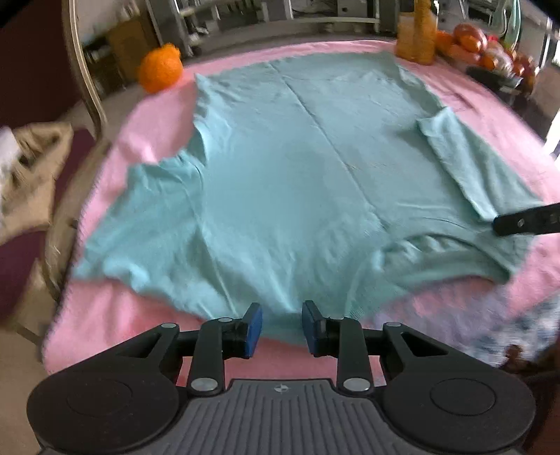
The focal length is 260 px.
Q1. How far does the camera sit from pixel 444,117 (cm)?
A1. Its depth is about 25.5cm.

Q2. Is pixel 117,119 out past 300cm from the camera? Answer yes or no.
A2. no

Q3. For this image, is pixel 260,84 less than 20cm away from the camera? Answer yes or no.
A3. no

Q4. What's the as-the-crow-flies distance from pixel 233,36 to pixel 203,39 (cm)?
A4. I'd say 25.7cm.

